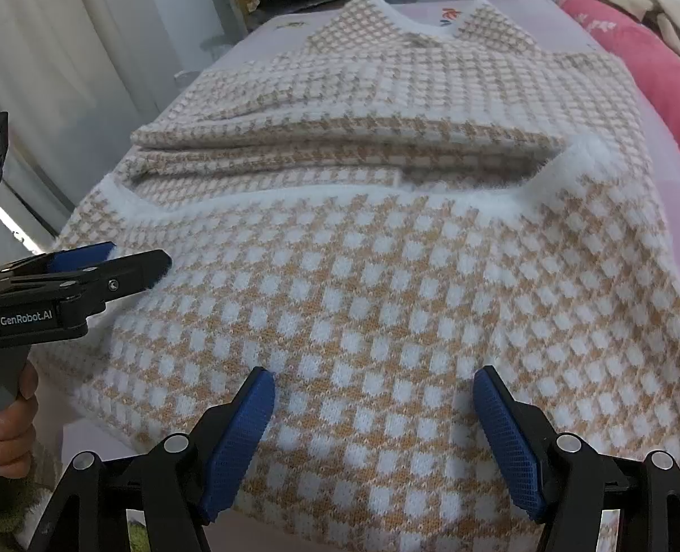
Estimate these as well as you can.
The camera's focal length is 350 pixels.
Please identify which of the spot at 101,152 and the spot at 593,419 is nearest the camera. Use a full sentence.
Weighing the spot at 101,152 against the spot at 593,419 for camera distance, the nearer is the spot at 593,419.

Which is nearer to the camera, would you say: the spot at 191,308 or the spot at 582,398? Use a full sentence.
From the camera's viewpoint, the closer of the spot at 191,308 and the spot at 582,398 is the spot at 582,398.

Checking: how far is the spot at 277,440 from my camera right now, in millimeters? Use a full sentence.
From the viewpoint of this photo, the spot at 277,440 is 120 mm away.

Distance from the spot at 623,188 to the spot at 101,152, in millimeters? Use a full sentence.
The actual distance between the spot at 101,152 and the spot at 623,188 is close to 1602 mm.

